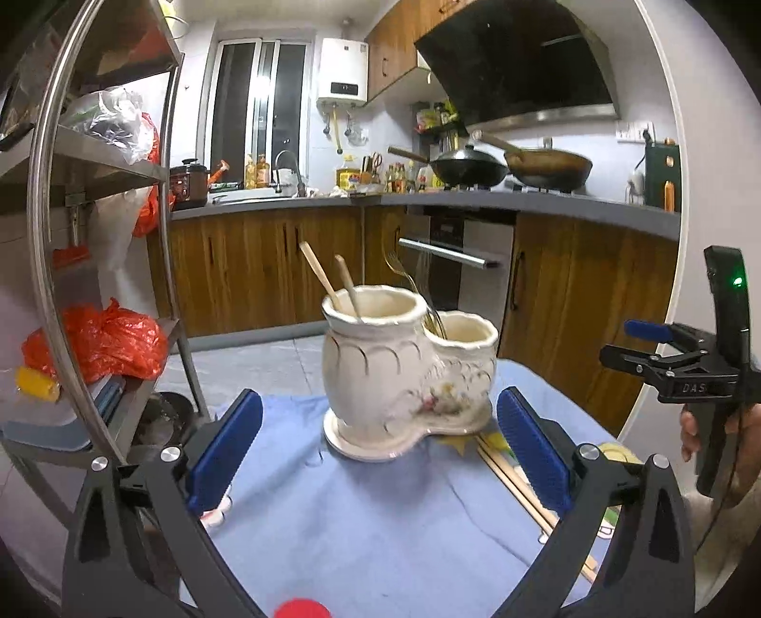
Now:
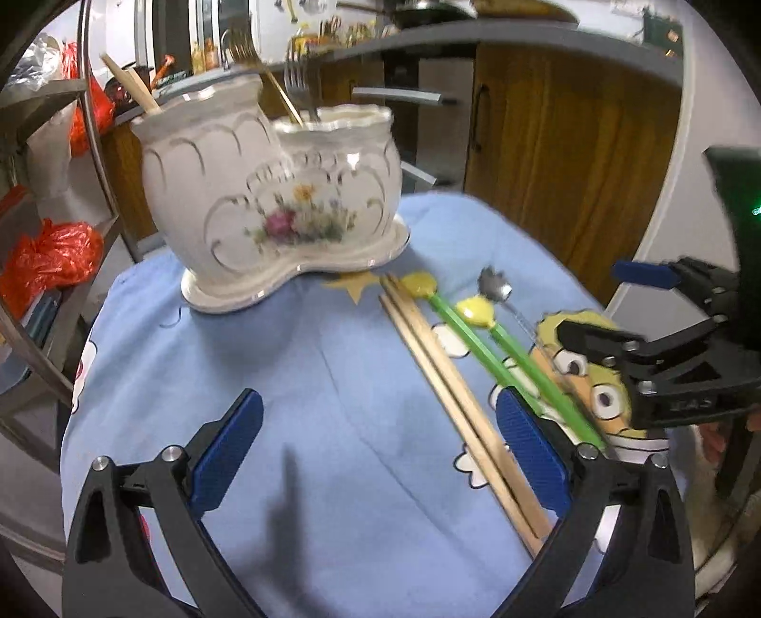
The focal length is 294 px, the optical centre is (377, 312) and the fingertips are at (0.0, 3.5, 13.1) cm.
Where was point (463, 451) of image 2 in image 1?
[541, 533]
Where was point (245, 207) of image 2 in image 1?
[416, 396]
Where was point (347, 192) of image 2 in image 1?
[472, 388]
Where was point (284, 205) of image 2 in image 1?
[433, 394]
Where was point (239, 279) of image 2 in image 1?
[390, 439]
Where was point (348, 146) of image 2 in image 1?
[477, 358]
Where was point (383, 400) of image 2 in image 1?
[495, 513]
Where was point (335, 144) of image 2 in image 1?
[470, 356]
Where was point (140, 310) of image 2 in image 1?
[280, 448]
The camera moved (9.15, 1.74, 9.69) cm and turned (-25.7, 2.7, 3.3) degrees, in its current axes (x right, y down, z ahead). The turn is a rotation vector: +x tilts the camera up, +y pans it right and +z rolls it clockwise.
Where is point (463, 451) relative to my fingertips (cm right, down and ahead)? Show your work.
Match in image 1: (541, 533)
Lens distortion: too large to triangulate
Depth by eye ≈ 12.7 cm
Right of the camera ≈ 4.2 cm
Down from the camera ≈ 6.8 cm
Offset = (right, down, depth) - fingertips = (4.2, 6.8, 12.7) - (0.0, 3.5, 13.1) = (4.2, 3.3, -0.4) cm
Would the fingertips close on that exact spot? no
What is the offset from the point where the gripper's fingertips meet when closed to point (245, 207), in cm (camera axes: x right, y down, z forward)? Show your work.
Match in image 1: (416, 396)
Lens distortion: too large to triangulate
Depth by eye ≈ 13.9 cm
Right of the camera ≈ -7.1 cm
Down from the camera ≈ -5.6 cm
Offset = (right, down, depth) - fingertips = (-7.1, -5.6, 13.9) - (0.0, 3.5, 13.1) = (-7.1, -9.1, 0.8) cm
Would the fingertips close on that exact spot? no
